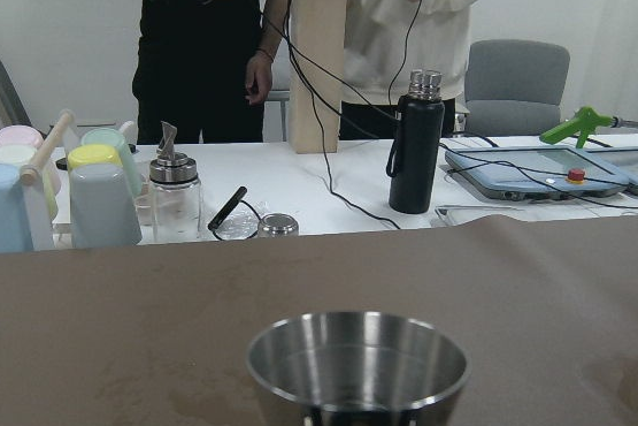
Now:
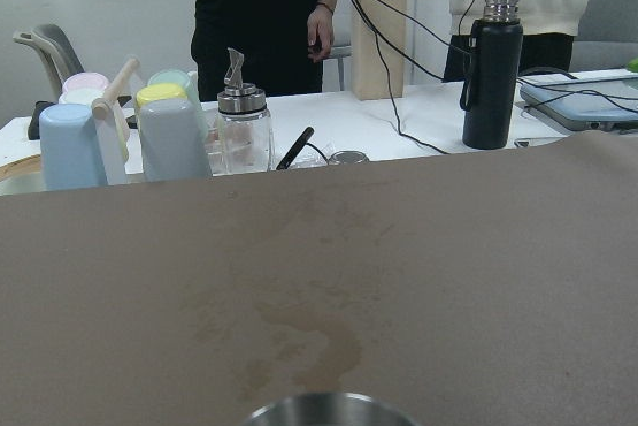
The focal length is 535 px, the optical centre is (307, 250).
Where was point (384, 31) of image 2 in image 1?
[320, 91]
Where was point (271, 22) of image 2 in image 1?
[214, 67]
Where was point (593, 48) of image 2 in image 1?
[518, 107]
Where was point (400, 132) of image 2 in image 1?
[331, 191]
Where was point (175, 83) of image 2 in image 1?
[108, 144]
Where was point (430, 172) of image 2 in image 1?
[350, 249]
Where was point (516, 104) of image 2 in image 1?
[440, 167]
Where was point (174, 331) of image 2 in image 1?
[87, 423]
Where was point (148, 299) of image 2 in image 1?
[64, 387]
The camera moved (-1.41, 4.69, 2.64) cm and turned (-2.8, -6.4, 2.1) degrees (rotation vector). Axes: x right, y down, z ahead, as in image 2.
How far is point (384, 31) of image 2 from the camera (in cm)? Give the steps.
In image 1: (320, 91)
Lens distortion: small
Without the rotation = (320, 91) rotated by (2.8, 6.4, -2.1) degrees = (374, 59)
Shift in y = 59 − 31 = 28 px
Pixels from centre = 59 − 250 = -191 px
Depth = (focal length × move down − pixels from centre × move ahead) ÷ shift = (535 × 4.69 − (-191) × 2.64) ÷ 28 = (2509.15 − (-504.24)) ÷ 28 = 3013.39 ÷ 28 = 107.6 cm
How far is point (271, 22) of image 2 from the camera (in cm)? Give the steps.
In image 1: (214, 67)
Lens distortion: small
Without the rotation = (214, 67) rotated by (2.8, 6.4, -2.1) degrees = (266, 43)
Shift in y = 43 − 22 = 21 px
Pixels from centre = 43 − 250 = -207 px
Depth = (focal length × move down − pixels from centre × move ahead) ÷ shift = (535 × 4.69 − (-207) × 2.64) ÷ 21 = (2509.15 − (-546.48)) ÷ 21 = 3055.63 ÷ 21 = 145.5 cm
